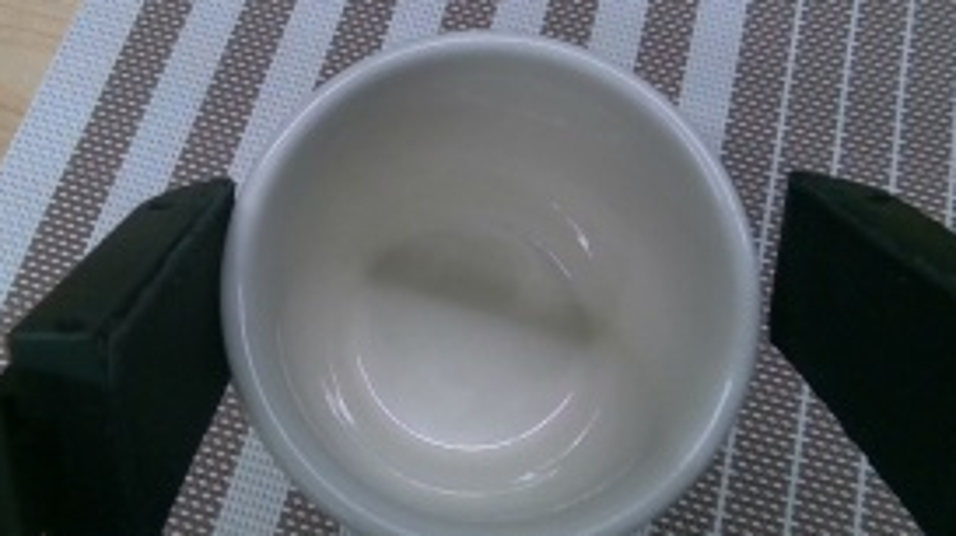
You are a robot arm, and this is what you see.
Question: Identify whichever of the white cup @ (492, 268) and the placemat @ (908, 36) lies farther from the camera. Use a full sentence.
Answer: Seen from the camera, of the white cup @ (492, 268) and the placemat @ (908, 36) the further one is the placemat.

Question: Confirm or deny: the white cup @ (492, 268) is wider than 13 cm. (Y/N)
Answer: N

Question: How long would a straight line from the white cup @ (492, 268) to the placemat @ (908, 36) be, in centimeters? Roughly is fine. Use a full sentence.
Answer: The direct distance between the white cup @ (492, 268) and the placemat @ (908, 36) works out to 14 cm.

